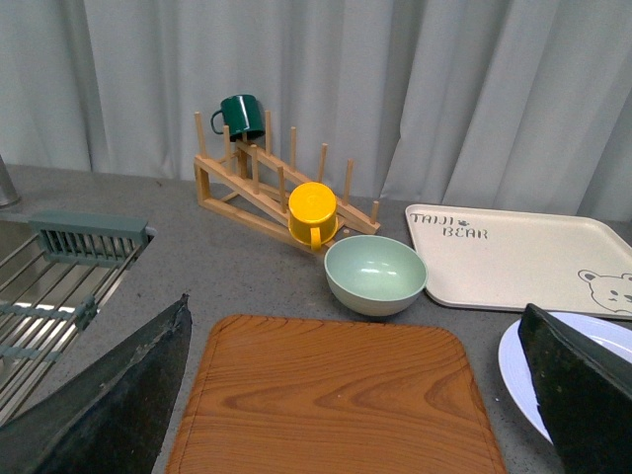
Prompt: How much distance separates the camera from point [203, 388]? Answer in mm.
Response: 401 millimeters.

Prompt: How much distance separates the camera from point [29, 390]? Answer in mm.
Response: 433 millimeters.

Prompt: How much distance separates the camera from point [534, 447]? Answer in mm.
Response: 379 millimeters.

Prompt: How much distance separates the camera from point [281, 72]? Answer in mm.
Response: 694 millimeters.

Prompt: How much distance separates the camera from point [445, 91]? Answer in mm.
Response: 680 millimeters.

